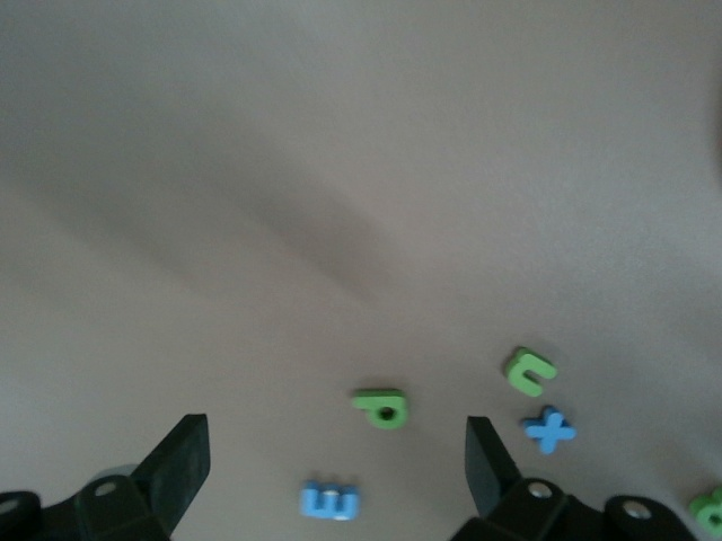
Question: What's the depth to point x=216, y=500?
Answer: around 31.7 cm

Question: So how far away from us is point x=359, y=315 in this picture?
Answer: around 26.8 cm

Question: Tell me the distance from the camera to point x=475, y=256.
Answer: around 25.2 cm

Question: camera to point x=56, y=389 distance pls
Answer: around 30.0 cm

